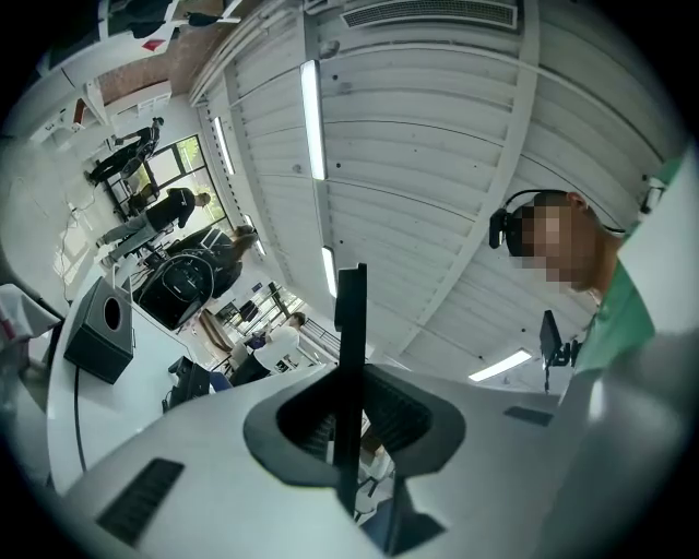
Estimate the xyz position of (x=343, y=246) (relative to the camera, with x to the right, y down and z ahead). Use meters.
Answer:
(-0.067, -0.606, 2.706)

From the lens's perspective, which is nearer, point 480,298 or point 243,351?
point 480,298

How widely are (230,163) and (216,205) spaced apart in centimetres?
217.6

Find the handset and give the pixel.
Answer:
(351,318)

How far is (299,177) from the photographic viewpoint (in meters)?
2.271

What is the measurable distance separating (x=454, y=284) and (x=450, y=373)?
261.3 centimetres

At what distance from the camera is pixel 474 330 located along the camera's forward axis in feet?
6.819

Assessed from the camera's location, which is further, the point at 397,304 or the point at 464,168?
the point at 397,304

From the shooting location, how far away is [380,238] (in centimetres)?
216.6

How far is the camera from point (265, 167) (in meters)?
2.539

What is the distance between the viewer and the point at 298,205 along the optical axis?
272.3cm

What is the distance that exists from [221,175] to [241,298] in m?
4.142

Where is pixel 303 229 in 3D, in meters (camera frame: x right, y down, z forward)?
(-0.878, -1.045, 3.123)

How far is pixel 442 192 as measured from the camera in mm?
1348

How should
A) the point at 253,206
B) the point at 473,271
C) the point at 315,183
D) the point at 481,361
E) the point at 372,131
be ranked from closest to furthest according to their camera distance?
the point at 372,131 → the point at 473,271 → the point at 315,183 → the point at 481,361 → the point at 253,206

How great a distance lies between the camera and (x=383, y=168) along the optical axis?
152.8 centimetres

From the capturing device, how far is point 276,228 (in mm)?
3717

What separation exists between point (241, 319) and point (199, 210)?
13.478 ft
